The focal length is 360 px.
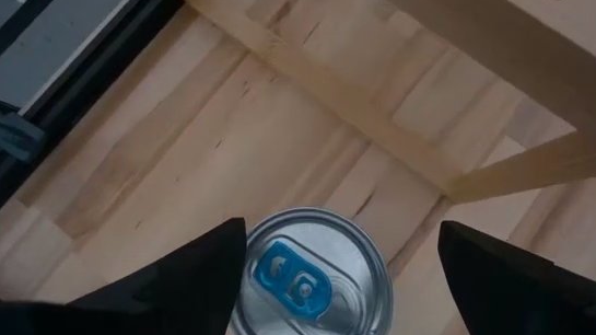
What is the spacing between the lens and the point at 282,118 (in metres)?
0.249

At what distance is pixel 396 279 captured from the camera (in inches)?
8.97

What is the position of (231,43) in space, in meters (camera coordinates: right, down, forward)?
(-0.047, -0.089, 0.259)

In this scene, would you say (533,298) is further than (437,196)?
No

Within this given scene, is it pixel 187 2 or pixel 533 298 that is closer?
pixel 533 298

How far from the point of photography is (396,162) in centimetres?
23.9

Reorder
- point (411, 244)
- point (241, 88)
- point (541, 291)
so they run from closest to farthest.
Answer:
1. point (541, 291)
2. point (411, 244)
3. point (241, 88)

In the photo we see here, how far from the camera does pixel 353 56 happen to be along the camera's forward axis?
0.828 ft

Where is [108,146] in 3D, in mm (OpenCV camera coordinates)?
(-132, -15, 253)

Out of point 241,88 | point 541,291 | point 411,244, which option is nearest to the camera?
point 541,291

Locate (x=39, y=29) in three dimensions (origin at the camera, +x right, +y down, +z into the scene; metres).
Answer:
(-0.175, -0.094, 0.251)

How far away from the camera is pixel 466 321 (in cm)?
9.0

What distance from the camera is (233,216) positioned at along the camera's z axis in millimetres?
241

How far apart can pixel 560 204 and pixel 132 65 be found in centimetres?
31.3

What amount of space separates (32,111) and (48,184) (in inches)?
2.09

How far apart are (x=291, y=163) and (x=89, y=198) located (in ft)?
0.463

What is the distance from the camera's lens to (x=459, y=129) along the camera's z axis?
240 millimetres

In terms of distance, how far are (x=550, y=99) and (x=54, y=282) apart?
0.294 metres

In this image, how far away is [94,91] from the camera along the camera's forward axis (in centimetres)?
25.2

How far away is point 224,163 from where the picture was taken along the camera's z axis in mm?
247

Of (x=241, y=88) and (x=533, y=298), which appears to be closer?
(x=533, y=298)

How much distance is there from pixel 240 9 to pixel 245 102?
0.070 m

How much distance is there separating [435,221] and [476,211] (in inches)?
1.11
